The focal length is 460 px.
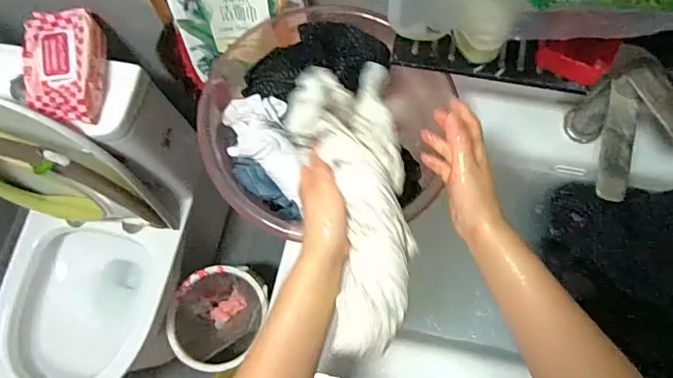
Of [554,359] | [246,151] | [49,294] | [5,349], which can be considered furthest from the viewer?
[49,294]

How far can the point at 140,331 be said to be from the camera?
107.4 centimetres

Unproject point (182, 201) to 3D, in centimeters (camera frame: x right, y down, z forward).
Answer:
(-36.7, 3.0, 111.1)

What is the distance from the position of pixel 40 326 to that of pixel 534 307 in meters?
1.182

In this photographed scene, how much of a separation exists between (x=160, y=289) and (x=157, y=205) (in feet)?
0.737

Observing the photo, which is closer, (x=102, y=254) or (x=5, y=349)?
(x=5, y=349)

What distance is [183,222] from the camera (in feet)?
3.655

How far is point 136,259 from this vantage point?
1230 millimetres

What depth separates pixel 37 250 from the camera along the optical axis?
1.135m

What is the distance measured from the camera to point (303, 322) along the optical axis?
0.404 m

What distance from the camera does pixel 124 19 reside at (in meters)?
0.939

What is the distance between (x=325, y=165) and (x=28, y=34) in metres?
0.663

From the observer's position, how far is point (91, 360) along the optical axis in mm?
1177

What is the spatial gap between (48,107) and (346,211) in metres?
0.611

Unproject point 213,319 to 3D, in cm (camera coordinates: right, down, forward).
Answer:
(-35.7, 37.9, 133.6)

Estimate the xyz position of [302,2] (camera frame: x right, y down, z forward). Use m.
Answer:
(-0.046, -0.260, 0.643)

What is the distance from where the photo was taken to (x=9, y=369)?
1016 millimetres

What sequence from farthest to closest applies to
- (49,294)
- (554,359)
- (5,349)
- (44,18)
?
1. (49,294)
2. (5,349)
3. (44,18)
4. (554,359)

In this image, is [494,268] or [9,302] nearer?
[494,268]

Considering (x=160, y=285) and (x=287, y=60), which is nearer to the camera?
(x=287, y=60)

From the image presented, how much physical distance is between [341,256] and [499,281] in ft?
0.487

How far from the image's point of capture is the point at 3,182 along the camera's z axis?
3.195 ft

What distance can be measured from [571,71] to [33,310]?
4.098 feet
